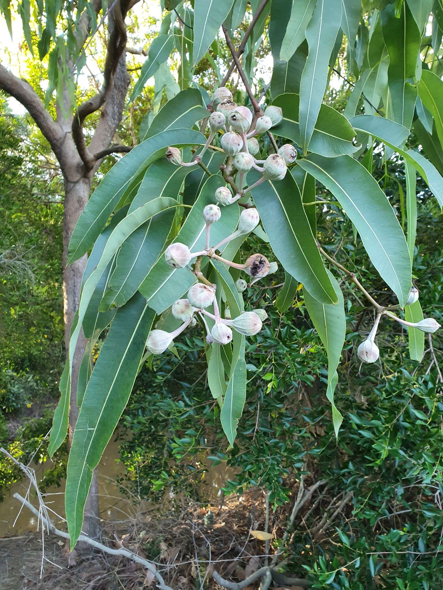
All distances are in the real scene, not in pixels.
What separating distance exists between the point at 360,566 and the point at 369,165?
102cm

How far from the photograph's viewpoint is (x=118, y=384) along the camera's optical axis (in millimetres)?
440

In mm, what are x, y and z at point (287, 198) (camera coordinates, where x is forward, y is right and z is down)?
(479, 75, -109)

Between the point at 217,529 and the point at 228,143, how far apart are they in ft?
6.80

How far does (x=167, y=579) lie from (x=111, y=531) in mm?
724

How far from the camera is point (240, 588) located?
168 centimetres

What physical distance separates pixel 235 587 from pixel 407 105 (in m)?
1.81

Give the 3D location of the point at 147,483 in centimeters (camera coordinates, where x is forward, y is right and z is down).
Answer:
(211, -37, 94)

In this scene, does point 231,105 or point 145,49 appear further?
point 145,49

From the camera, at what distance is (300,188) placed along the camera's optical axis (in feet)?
1.84

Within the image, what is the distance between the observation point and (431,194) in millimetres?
1459

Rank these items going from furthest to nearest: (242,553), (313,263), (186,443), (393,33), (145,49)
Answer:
(145,49) > (242,553) > (186,443) > (393,33) > (313,263)

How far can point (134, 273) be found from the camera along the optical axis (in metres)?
0.47

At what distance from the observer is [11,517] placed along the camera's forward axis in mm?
3906

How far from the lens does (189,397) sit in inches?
64.9

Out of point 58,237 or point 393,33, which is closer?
point 393,33

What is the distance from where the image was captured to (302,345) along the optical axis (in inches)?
51.1

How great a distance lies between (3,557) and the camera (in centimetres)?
262

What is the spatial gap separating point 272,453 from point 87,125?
13.1ft

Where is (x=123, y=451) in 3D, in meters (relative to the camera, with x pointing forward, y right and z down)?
(2.12, -0.49, 0.79)

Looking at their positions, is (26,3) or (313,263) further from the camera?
(26,3)

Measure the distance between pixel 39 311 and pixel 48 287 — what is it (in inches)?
8.8

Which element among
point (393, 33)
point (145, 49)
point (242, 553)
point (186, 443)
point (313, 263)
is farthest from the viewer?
point (145, 49)
